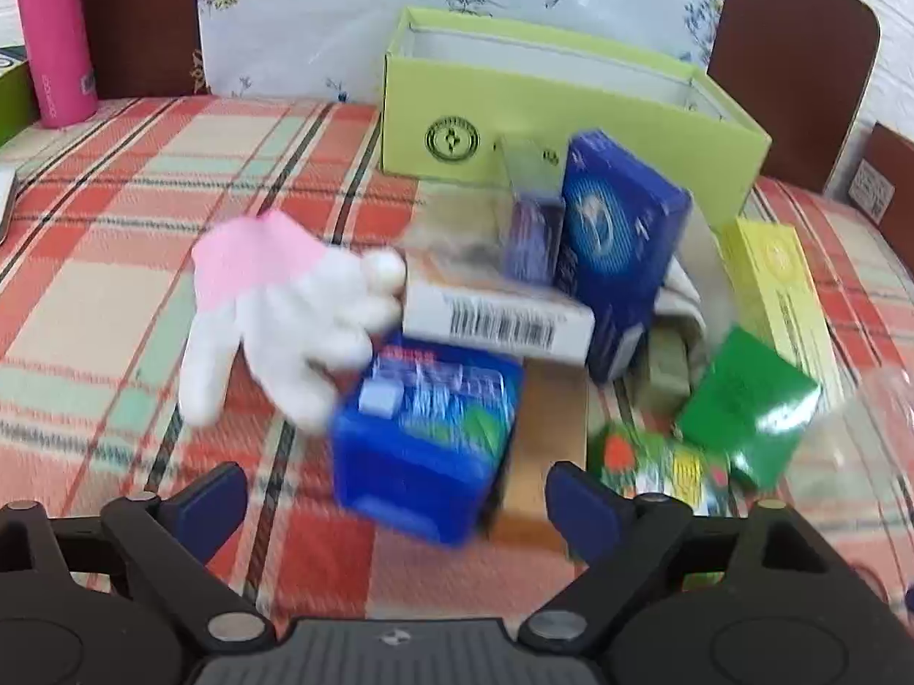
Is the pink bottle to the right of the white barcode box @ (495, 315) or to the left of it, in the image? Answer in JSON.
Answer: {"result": "left"}
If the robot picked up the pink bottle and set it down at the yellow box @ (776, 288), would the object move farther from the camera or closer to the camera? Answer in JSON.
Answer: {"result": "closer"}
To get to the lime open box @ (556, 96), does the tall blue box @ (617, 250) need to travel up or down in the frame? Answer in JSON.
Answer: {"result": "up"}
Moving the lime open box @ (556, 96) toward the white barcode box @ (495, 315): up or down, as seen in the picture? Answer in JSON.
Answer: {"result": "down"}
